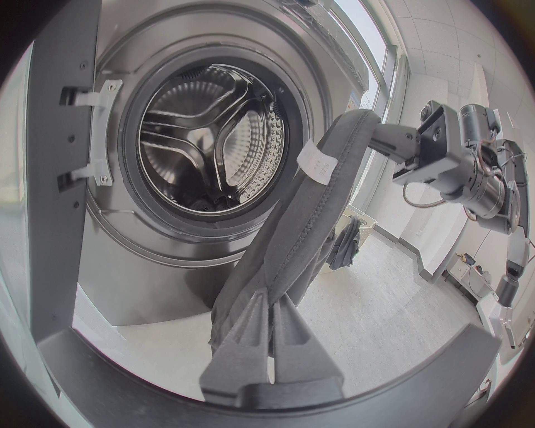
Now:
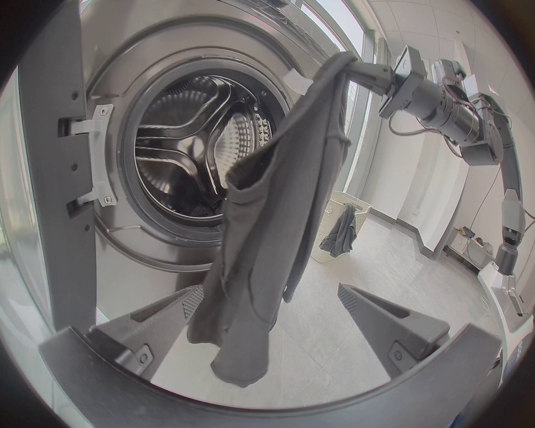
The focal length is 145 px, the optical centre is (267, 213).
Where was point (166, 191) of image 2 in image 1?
[171, 181]
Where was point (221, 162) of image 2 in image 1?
[230, 158]
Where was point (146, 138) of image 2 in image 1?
[157, 124]
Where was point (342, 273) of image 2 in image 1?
[338, 287]
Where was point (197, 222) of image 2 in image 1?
[195, 216]
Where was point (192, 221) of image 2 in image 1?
[190, 214]
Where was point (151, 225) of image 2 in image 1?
[146, 212]
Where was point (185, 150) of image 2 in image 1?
[194, 142]
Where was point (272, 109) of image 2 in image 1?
[288, 108]
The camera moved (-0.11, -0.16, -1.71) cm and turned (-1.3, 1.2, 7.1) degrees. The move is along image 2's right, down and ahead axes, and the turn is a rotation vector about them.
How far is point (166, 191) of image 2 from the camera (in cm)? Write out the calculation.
In image 1: (171, 181)
Lens distortion: too large to triangulate
Estimated depth: about 42.1 cm
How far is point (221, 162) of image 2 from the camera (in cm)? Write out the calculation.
In image 1: (230, 158)
Lens distortion: small
Without the rotation = (230, 158) rotated by (1.3, -1.2, -7.1) degrees = (220, 159)
Parallax in y = 159 - 162 = -3 px, too small to triangulate
Estimated depth: about 50.6 cm
